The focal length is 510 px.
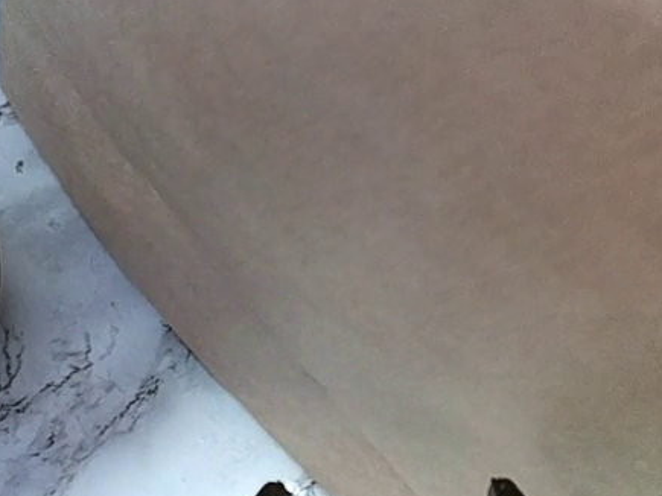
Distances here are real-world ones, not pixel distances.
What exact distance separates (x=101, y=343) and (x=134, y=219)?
5.8cm

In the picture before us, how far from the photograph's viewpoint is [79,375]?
0.174 m

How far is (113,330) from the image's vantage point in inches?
7.22

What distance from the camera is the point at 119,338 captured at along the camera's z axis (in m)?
0.184

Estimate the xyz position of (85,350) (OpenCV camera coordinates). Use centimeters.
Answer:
(-9.3, 3.8, 17.7)

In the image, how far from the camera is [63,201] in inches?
7.27

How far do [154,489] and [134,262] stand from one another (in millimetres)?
86

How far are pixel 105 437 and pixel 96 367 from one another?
2.6 cm

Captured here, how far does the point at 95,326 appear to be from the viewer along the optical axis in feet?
0.593

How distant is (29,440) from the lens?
0.524 ft

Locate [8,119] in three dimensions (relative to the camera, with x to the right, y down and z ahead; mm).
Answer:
(-134, -51, 179)

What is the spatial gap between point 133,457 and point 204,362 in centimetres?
4.7

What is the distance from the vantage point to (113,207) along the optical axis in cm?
16.0

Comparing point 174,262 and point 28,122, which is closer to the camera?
point 174,262

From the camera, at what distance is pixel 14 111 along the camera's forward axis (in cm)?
18.0

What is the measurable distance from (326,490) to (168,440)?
0.068m

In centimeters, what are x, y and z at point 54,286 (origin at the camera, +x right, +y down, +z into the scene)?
(-10.6, 1.5, 17.7)

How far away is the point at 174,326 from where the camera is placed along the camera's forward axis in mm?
187

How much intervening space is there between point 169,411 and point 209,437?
0.019m
